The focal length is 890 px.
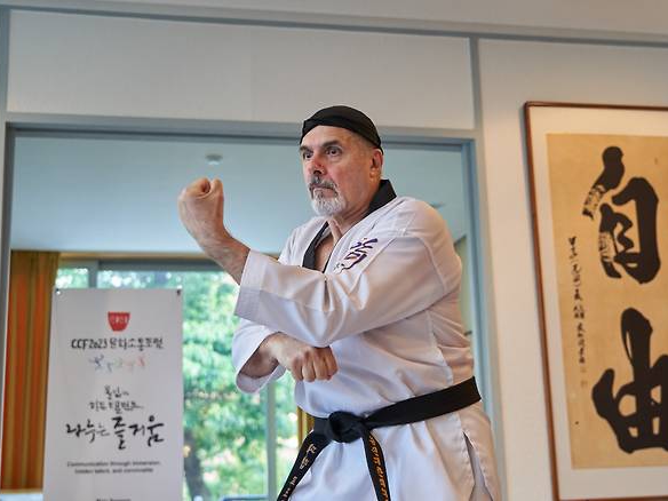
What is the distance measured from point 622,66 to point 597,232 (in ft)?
2.24

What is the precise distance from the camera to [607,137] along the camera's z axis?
3.32 meters

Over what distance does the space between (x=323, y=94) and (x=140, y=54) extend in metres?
0.65

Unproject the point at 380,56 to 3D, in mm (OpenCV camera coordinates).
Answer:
(169, -707, 3262)

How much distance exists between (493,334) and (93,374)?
4.78ft

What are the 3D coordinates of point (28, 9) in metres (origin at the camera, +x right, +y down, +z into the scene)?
(-1.04, -0.82, 3.06)

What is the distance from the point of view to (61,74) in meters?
3.03

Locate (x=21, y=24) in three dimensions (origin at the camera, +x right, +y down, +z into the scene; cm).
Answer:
(-106, -77, 304)

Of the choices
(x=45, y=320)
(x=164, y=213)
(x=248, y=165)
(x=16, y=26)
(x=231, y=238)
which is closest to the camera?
(x=231, y=238)

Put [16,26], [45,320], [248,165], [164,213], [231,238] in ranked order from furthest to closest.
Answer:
[45,320] → [164,213] → [248,165] → [16,26] → [231,238]

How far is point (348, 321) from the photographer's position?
4.18ft

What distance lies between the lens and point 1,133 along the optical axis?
2.94 m

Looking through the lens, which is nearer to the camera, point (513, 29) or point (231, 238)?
point (231, 238)

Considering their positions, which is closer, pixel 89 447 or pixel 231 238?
pixel 231 238

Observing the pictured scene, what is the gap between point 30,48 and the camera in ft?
9.94

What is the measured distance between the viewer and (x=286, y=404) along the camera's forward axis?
24.1ft

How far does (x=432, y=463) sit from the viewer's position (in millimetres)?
1344

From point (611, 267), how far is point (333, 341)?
7.17 ft

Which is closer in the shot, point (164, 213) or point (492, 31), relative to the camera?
point (492, 31)

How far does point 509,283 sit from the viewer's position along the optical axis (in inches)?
125

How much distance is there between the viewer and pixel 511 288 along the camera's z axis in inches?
125

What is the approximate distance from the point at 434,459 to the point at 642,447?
2.03 m

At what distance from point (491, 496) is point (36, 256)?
6135 mm
